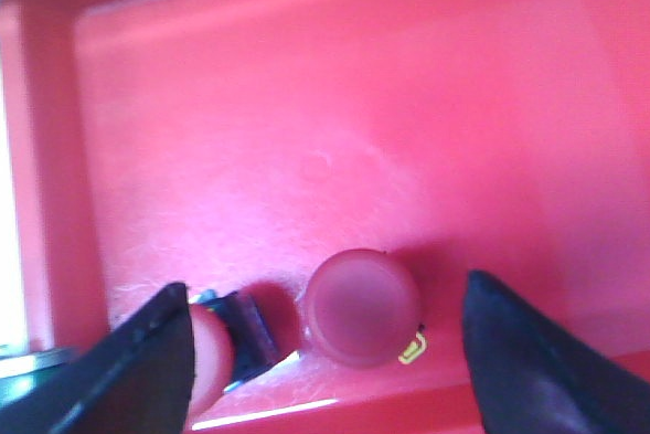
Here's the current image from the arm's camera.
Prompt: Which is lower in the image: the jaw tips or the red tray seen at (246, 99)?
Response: In the image, the jaw tips appear lower than the red tray seen at (246, 99).

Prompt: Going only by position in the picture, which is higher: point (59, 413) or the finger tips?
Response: In the picture, the finger tips appear higher than point (59, 413).

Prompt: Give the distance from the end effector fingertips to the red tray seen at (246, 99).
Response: Measured at the fingertips, my distance to the red tray seen at (246, 99) is 0.178 m.

